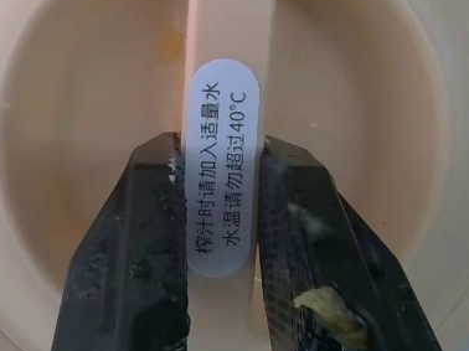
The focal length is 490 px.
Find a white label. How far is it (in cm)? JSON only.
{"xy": [225, 88], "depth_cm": 9.1}
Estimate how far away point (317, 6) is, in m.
0.111
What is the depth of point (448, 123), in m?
0.100
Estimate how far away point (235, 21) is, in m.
0.093
